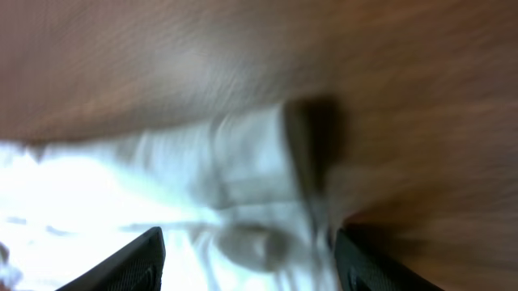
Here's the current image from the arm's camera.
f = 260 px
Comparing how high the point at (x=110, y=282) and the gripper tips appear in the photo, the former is lower.
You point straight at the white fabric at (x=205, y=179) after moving 0.02 meters left and 0.01 meters up.
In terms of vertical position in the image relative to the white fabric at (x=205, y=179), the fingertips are further down.
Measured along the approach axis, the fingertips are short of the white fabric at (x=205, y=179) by 0.03 meters.
